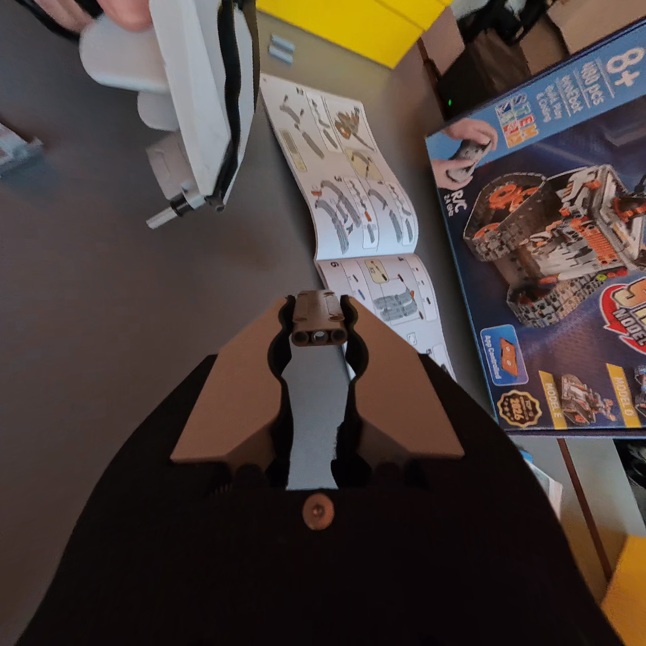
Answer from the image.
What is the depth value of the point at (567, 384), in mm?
The point at (567, 384) sits about 223 mm away.

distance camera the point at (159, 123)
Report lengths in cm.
It's 14.4 cm away.

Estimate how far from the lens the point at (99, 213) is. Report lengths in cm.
The point at (99, 213) sits about 15.3 cm away.

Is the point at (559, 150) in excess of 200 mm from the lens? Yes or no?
yes

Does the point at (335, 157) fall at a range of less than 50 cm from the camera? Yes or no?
yes

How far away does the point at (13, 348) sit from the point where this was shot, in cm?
Approximately 12.3 cm.

